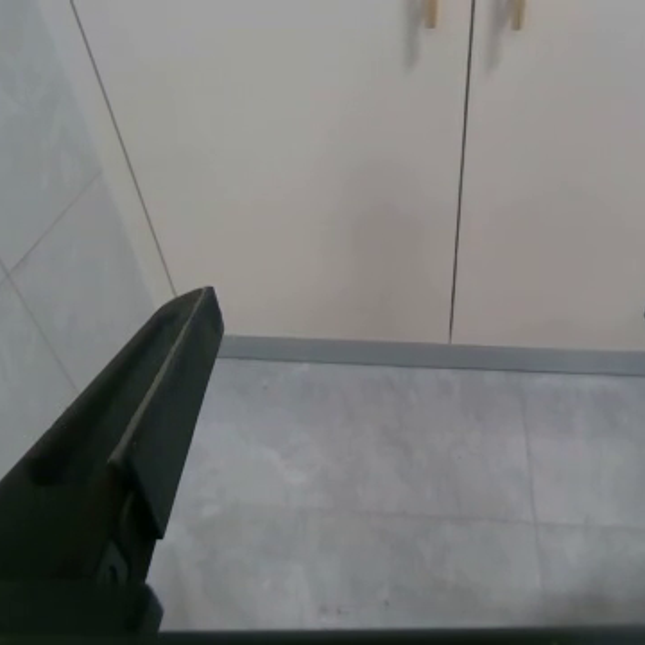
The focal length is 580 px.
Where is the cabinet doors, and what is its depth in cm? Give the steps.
Location: (359, 162)
Endpoints: (137, 171), (457, 171)
Span in the image = 457 - 137 = 320 px
Actual span ~ 38.3 cm
Depth = focal length * actual span / span in the image = 580 * 38.3 / 320 = 69.4 cm
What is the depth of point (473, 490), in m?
0.821
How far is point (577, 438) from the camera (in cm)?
88.8
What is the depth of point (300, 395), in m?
0.951
